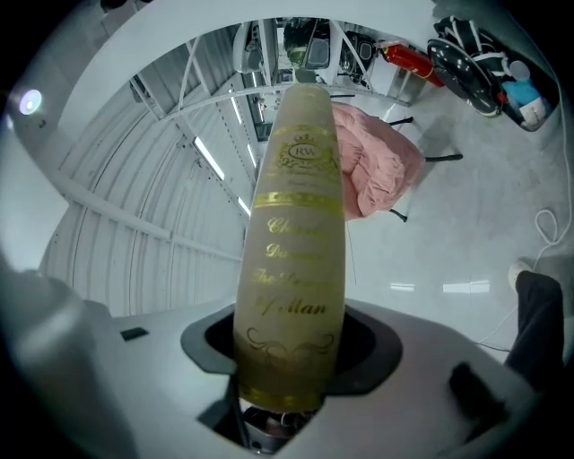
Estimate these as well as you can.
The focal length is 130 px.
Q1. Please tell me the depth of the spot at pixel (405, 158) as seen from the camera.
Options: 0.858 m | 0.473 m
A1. 0.473 m

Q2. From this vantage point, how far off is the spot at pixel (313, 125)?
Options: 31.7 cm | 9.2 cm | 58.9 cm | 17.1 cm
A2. 9.2 cm

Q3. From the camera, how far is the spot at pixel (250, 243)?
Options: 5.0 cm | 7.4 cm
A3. 7.4 cm

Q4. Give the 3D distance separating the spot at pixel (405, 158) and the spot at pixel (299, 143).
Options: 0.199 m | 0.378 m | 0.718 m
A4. 0.718 m

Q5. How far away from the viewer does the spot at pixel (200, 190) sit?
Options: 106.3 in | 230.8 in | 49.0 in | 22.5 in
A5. 106.3 in

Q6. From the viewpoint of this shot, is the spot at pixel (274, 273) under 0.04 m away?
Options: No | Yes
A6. No

